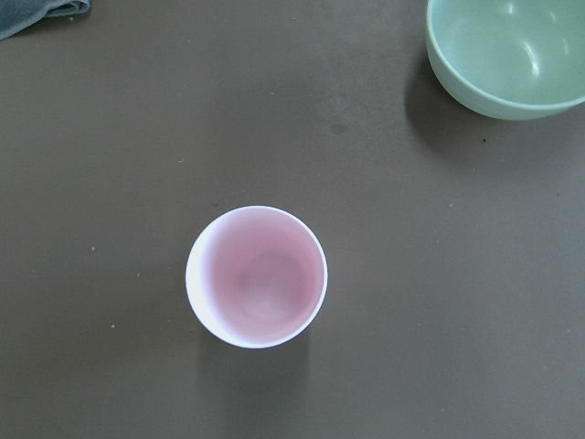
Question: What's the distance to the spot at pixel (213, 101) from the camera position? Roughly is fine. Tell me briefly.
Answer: About 14 in.

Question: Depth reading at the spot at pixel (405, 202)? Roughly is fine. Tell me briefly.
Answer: Close to 12 in.

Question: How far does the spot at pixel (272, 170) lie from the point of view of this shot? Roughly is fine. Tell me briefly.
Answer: 13 in.

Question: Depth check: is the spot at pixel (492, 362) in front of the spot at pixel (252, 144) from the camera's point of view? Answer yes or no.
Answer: Yes.

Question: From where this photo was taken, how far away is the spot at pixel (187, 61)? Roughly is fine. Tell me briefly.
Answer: Close to 14 in.

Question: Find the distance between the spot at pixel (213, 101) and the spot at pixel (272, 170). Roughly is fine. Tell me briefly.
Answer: Somewhere around 3 in.

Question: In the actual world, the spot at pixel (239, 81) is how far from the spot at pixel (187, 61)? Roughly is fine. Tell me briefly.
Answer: 2 in or so.

